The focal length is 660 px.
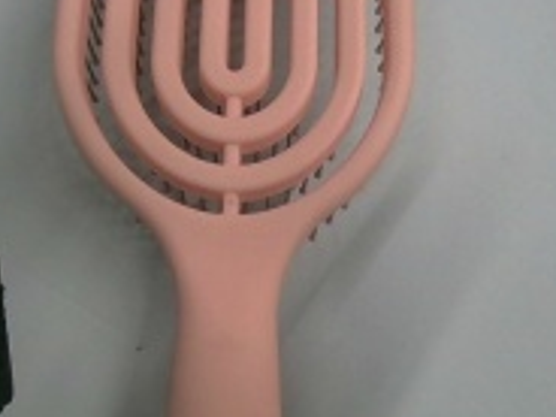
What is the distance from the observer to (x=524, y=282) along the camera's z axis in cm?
16.5

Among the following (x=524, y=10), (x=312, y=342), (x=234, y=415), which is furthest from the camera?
(x=524, y=10)

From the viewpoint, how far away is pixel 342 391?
15.2 cm

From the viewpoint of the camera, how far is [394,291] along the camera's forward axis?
16.0cm

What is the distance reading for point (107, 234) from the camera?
155 mm

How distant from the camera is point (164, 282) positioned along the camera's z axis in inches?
6.05

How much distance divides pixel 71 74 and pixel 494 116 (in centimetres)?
10.9

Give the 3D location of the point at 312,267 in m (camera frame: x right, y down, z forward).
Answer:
(0.008, 0.014, 0.159)

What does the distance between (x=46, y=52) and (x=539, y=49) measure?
133 mm

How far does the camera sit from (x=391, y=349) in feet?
0.51

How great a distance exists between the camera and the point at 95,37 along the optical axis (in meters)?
0.14

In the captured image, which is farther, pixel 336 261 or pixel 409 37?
pixel 336 261

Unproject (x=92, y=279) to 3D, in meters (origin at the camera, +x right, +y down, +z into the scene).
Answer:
(-0.043, 0.017, 0.152)

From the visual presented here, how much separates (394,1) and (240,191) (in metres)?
0.05

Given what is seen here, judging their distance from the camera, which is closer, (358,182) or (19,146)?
(358,182)

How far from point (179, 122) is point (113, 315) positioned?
0.05 metres

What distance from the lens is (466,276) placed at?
0.16 m

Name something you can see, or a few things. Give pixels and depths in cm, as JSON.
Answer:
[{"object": "brush handle", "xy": [234, 324], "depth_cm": 12.5}]
